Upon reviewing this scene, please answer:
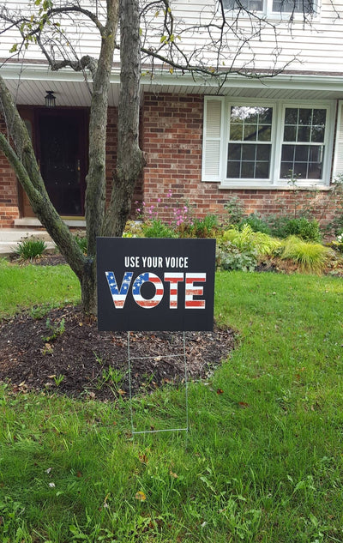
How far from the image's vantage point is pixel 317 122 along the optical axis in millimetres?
9227

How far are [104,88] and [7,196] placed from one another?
269 inches

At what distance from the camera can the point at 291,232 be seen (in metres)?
8.49

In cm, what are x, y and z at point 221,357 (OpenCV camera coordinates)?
(45, 77, 363)

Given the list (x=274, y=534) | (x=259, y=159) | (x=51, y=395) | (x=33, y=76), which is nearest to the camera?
(x=274, y=534)

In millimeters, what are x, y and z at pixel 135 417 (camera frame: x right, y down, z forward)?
(-241, 966, 2660)

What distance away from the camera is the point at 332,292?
5.50 m

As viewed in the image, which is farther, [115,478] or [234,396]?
[234,396]

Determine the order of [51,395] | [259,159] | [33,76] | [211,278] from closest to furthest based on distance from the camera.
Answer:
1. [211,278]
2. [51,395]
3. [33,76]
4. [259,159]

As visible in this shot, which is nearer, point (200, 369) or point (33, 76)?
point (200, 369)

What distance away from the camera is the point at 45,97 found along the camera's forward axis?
29.2ft

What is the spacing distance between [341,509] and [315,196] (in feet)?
26.1

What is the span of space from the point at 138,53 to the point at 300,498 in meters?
3.32

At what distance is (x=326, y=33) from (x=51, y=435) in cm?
994

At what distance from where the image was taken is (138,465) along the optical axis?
7.39 feet

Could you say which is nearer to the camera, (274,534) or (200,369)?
(274,534)

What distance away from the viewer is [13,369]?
320 centimetres

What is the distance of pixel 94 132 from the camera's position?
3.64 m

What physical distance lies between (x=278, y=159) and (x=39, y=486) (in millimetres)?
8481

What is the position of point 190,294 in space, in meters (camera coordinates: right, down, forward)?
(0.12, 0.14, 2.39)

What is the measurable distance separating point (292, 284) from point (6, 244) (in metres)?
5.64

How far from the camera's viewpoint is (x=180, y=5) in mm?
8742

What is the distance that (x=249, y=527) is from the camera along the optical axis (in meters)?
1.90
